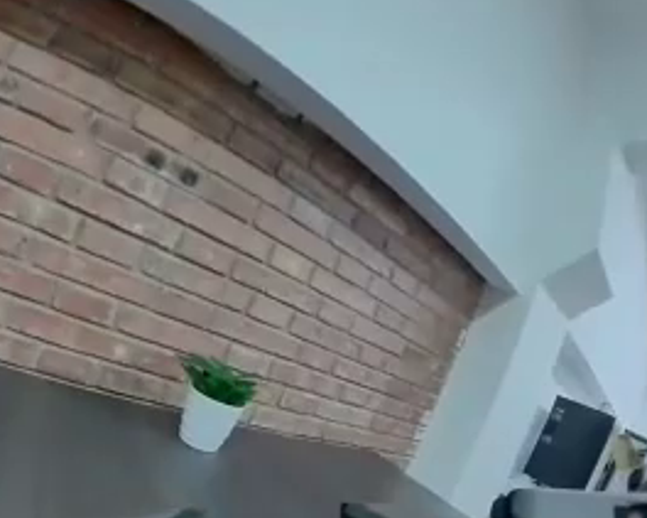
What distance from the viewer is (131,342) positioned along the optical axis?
0.628 metres

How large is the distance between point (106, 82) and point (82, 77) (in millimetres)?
44

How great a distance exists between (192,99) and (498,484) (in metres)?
1.621

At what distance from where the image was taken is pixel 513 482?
5.082 feet

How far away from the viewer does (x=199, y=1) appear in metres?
0.540

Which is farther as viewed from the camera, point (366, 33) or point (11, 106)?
point (366, 33)

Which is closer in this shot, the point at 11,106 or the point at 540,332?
the point at 11,106

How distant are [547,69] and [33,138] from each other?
1566mm

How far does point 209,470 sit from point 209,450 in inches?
2.62

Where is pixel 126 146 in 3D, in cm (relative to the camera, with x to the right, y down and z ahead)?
(-34.6, -21.5, 61.3)

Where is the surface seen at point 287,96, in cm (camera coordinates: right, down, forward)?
(-6.4, -32.0, 72.0)

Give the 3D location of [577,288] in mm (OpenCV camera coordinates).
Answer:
(926, 74, 1240)

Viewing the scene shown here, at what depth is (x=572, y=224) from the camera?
117.3 centimetres

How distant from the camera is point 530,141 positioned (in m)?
1.174

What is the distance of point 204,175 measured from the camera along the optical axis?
70.5 centimetres

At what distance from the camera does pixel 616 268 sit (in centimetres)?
126.5

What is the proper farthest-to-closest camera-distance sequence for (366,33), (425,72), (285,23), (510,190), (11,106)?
1. (510,190)
2. (425,72)
3. (366,33)
4. (285,23)
5. (11,106)

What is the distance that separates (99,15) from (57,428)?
0.705 metres

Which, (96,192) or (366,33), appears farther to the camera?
(366,33)

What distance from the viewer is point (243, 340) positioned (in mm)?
772

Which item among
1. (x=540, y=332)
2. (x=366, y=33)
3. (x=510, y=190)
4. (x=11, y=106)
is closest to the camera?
(x=11, y=106)

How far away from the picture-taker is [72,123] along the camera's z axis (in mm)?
555

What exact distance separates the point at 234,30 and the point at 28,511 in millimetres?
723
